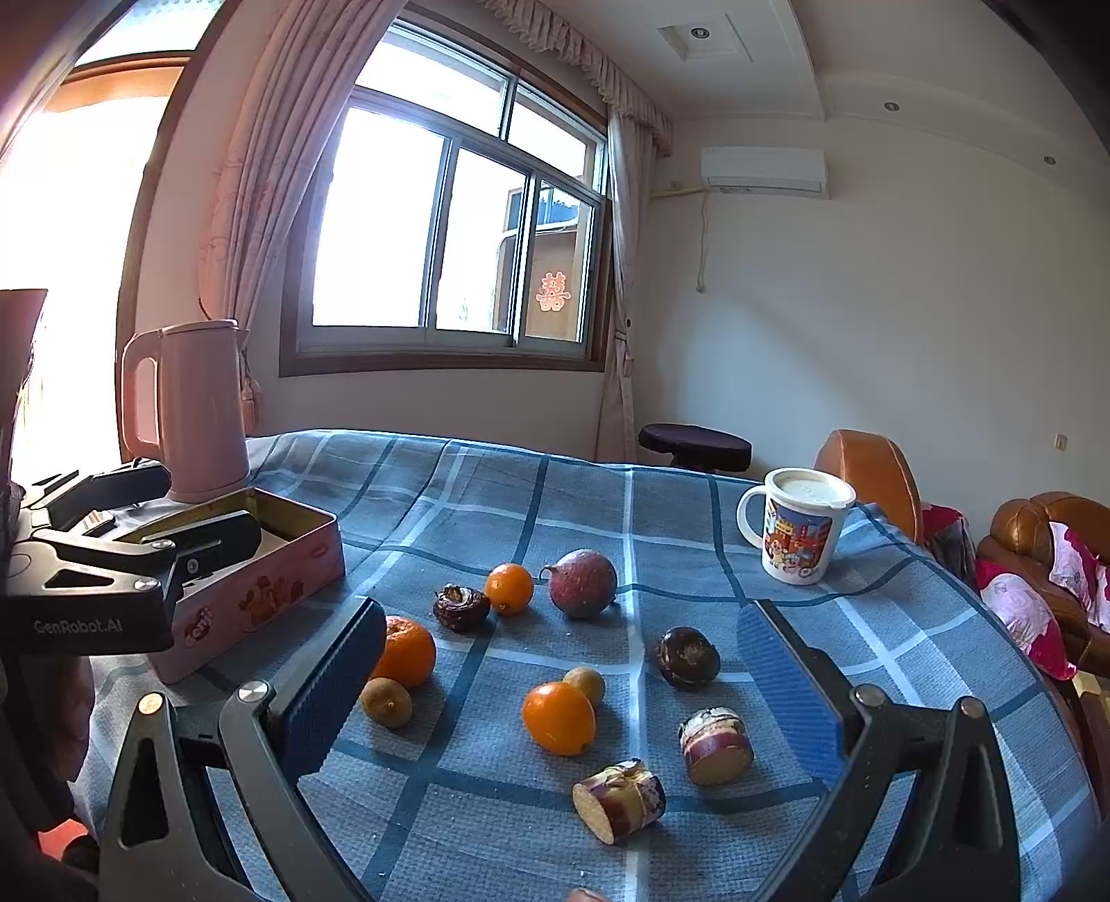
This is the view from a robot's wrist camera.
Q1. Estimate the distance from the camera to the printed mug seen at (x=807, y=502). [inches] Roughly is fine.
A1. ~13 inches

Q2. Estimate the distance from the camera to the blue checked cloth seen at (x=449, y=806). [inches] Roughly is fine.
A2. ~6 inches

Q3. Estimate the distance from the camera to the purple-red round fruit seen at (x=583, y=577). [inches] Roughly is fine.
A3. ~12 inches

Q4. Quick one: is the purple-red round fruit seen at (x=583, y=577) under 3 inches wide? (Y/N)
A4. Y

